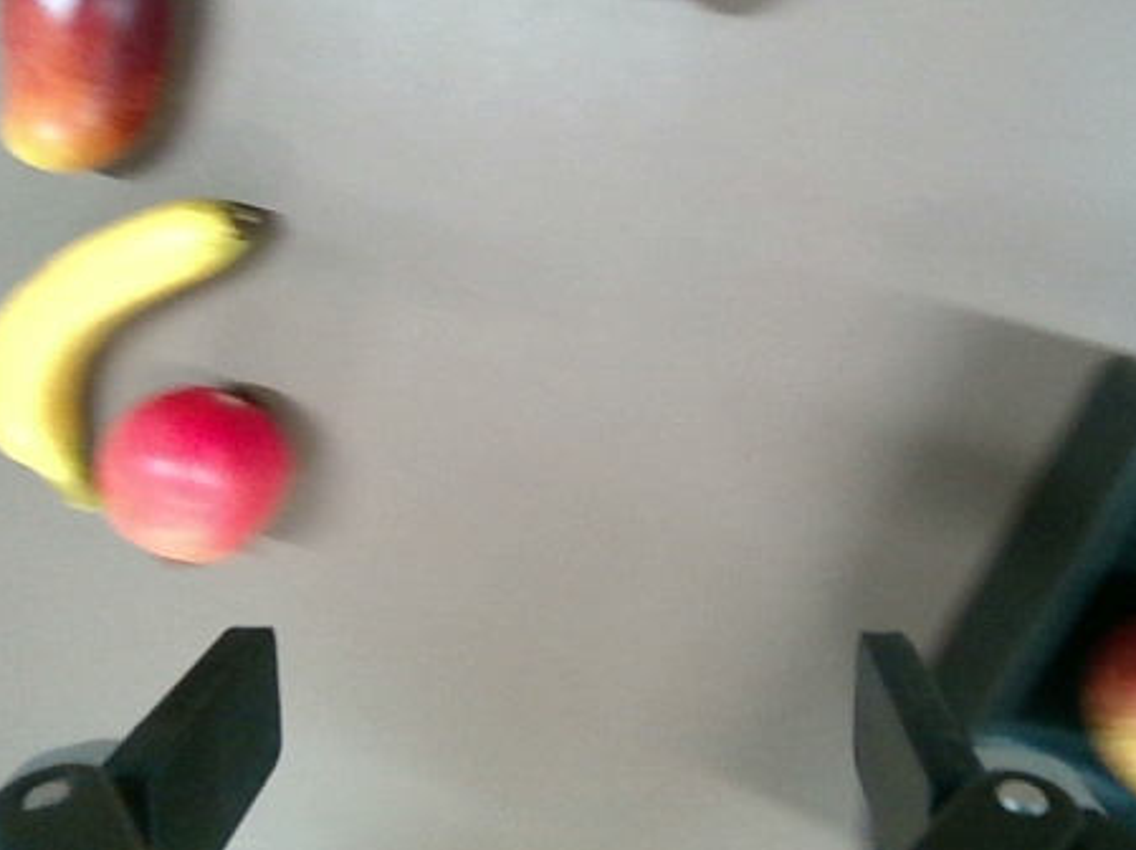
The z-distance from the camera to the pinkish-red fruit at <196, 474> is 42 centimetres.
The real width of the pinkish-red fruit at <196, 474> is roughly 8 centimetres.
